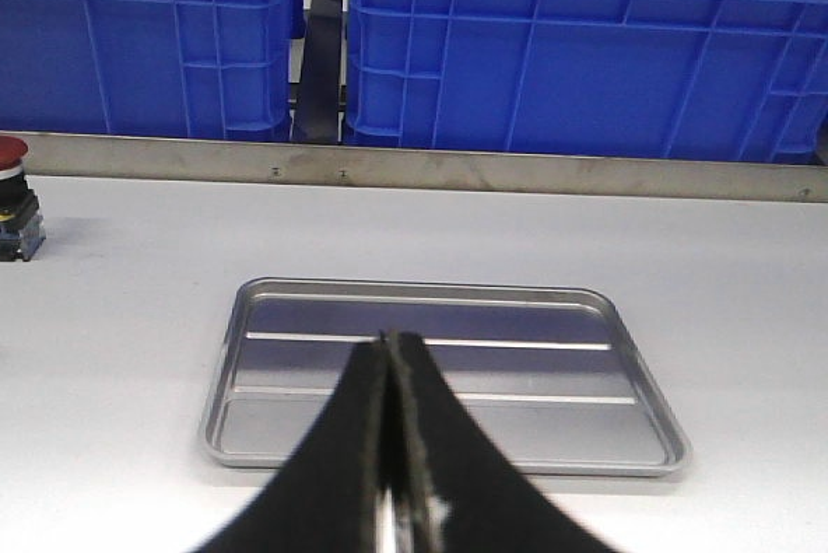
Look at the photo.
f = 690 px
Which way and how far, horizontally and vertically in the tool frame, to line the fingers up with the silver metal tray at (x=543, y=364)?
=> 9.1 cm right, 15.6 cm down
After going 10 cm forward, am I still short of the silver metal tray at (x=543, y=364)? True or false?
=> true
